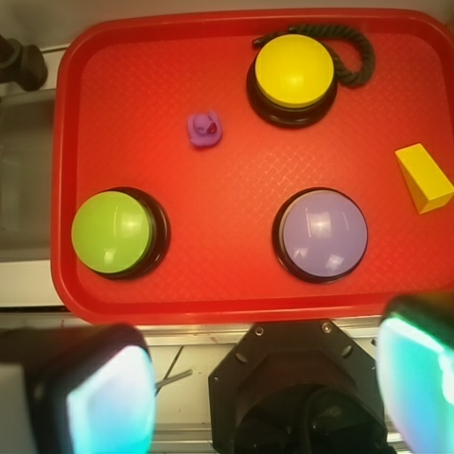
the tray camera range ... 29 centimeters
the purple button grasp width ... 8 centimeters
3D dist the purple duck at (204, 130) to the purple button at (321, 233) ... 15 centimeters
